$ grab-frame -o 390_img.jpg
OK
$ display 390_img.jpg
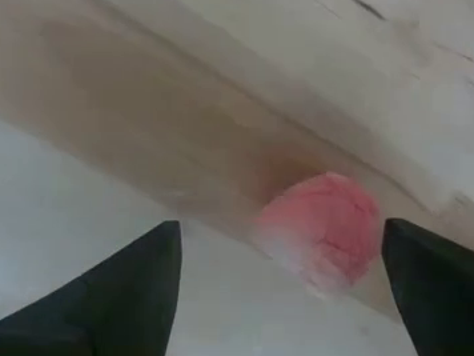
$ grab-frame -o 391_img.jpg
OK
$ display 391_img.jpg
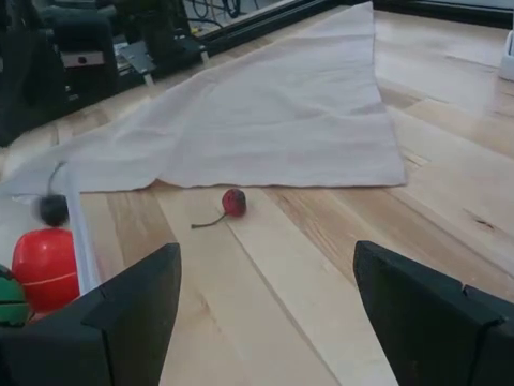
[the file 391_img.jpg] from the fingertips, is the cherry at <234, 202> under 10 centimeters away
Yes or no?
no

